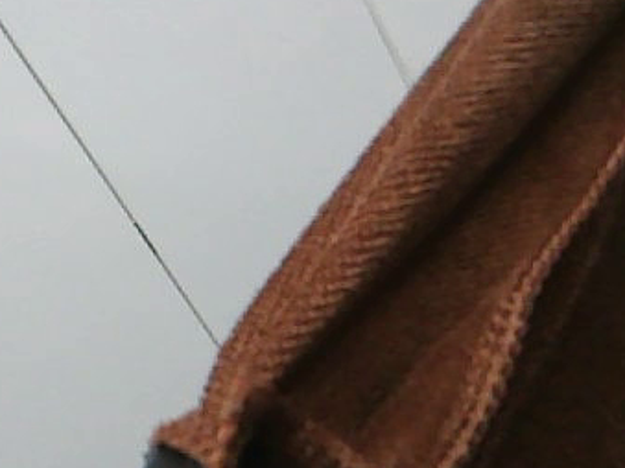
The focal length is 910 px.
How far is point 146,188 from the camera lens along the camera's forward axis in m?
0.947

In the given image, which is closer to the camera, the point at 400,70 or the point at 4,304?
the point at 4,304

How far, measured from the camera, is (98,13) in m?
0.891

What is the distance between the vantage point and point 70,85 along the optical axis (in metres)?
0.885

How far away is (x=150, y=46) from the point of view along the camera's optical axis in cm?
92.6

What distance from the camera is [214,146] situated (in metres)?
0.985

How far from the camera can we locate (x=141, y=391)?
981mm

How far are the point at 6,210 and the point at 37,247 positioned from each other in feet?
0.163

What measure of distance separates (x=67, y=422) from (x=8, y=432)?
0.063 meters

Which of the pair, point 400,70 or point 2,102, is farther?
point 400,70

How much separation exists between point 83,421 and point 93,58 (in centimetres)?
38.1

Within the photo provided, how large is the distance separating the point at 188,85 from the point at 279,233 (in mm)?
203

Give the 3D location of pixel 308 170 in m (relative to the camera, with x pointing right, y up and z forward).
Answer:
(-0.005, 0.073, 1.059)

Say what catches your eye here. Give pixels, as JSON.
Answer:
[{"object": "towel", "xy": [506, 349]}]

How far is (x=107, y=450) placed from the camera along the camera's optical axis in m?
0.970

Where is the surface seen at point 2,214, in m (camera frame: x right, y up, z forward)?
(-0.302, 0.020, 0.865)

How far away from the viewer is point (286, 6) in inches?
39.79
